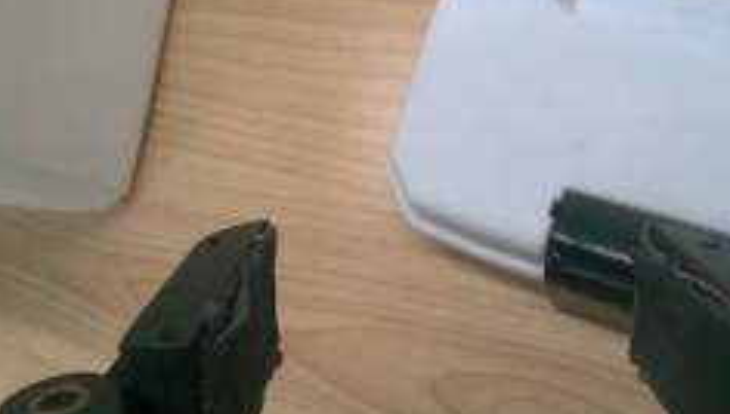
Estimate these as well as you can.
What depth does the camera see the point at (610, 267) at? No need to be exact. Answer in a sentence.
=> The point at (610, 267) sits 154 mm from the camera.
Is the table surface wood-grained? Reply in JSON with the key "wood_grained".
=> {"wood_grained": true}
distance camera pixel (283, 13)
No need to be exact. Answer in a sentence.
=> The camera is separated from pixel (283, 13) by 251 mm.
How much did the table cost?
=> The photo can't tell us what the table cost.
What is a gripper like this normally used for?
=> It's normally used for grasping and moving objects.
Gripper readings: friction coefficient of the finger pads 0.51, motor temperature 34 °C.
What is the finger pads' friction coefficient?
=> It's 0.51.
